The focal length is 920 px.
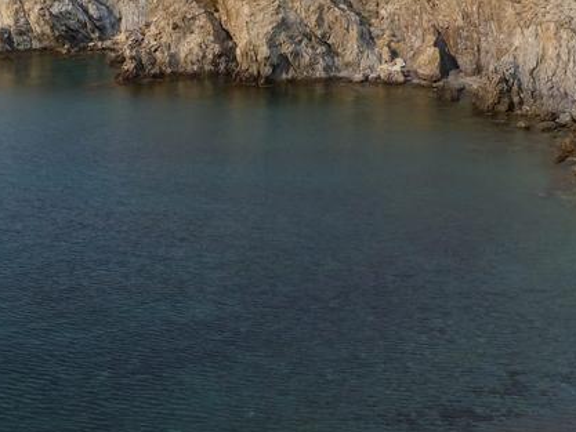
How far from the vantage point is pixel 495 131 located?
6737cm

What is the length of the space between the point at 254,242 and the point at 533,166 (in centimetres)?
2200

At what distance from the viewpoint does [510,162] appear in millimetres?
60325

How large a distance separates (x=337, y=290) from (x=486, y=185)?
59.7 feet

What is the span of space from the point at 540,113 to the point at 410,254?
102ft

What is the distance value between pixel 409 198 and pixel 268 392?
23387 mm

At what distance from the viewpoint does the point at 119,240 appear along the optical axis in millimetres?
45449

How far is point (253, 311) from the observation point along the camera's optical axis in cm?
3851

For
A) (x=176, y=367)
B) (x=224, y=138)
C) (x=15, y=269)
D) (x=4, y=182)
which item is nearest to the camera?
(x=176, y=367)

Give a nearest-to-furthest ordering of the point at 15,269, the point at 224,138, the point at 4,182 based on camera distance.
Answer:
1. the point at 15,269
2. the point at 4,182
3. the point at 224,138

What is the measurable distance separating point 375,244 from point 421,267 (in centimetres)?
351

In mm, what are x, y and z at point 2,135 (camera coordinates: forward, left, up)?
(63580, 20241, 5662)

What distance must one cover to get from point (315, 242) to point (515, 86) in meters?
34.3

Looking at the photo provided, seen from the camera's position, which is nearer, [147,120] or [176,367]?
[176,367]

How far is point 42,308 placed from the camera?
3742 centimetres

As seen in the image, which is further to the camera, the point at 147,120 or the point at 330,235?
the point at 147,120

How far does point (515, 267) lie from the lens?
4395 cm

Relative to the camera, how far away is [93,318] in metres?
36.9

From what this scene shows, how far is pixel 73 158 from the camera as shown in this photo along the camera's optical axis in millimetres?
59321

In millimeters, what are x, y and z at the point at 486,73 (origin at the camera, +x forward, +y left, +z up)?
(80484, -16868, 12188)

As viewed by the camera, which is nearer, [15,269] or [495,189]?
[15,269]

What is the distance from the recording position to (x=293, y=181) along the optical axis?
5632cm

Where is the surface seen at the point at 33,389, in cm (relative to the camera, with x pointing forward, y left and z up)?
(3151, 887, -607)
